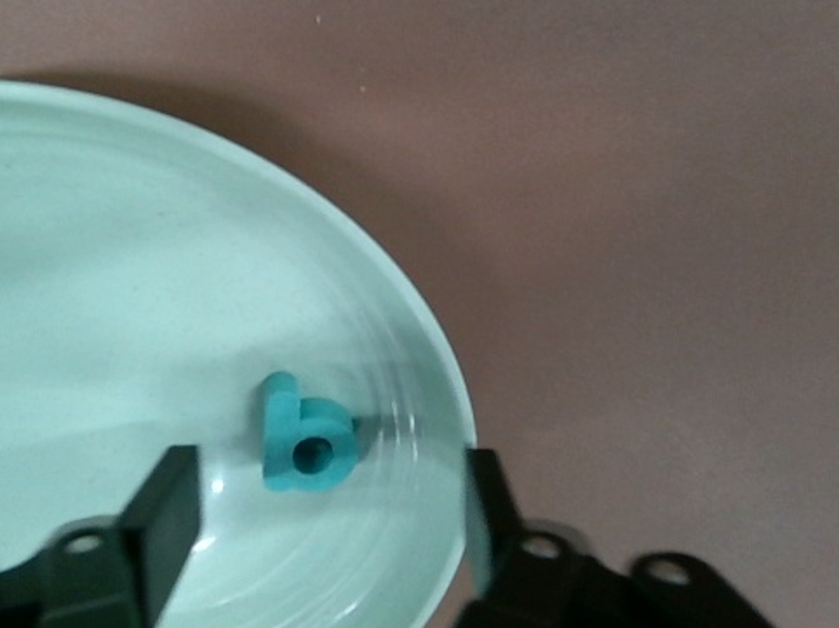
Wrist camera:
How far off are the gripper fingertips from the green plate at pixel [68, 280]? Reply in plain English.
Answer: From the fingertips, the distance to the green plate comes to 7.8 centimetres.
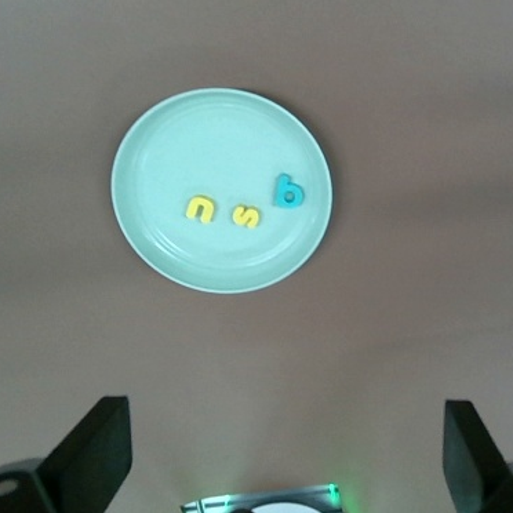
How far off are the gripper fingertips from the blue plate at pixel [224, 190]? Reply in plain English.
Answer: From the fingertips, the distance to the blue plate comes to 36.3 centimetres.
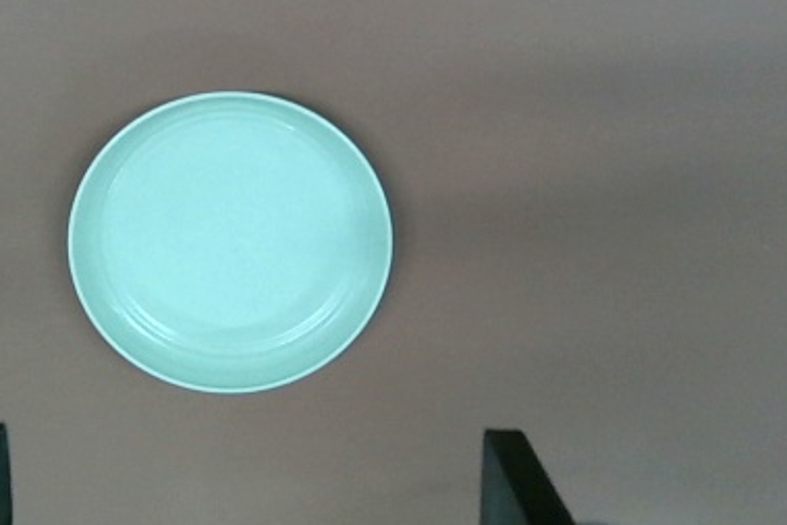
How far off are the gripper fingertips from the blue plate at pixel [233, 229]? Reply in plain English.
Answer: From the fingertips, the distance to the blue plate comes to 34.9 centimetres.
